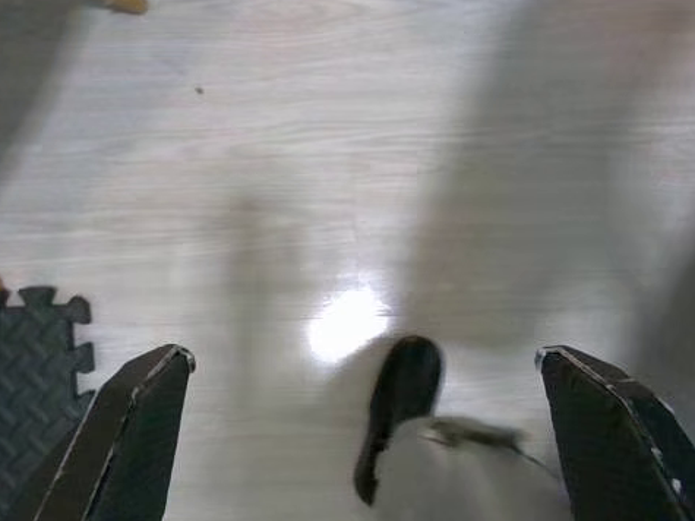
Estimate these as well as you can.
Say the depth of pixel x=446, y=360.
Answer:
About 71.7 centimetres.
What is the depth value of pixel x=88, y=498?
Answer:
About 6.7 centimetres.
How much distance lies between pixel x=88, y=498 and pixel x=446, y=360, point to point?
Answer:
About 67.3 centimetres.
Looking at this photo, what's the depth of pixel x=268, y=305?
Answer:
About 71.8 centimetres.
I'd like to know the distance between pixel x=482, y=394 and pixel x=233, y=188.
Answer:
About 38.8 centimetres.
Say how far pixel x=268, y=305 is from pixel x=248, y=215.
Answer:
About 11.0 centimetres.
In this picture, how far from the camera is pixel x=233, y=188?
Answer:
About 72.0 centimetres.
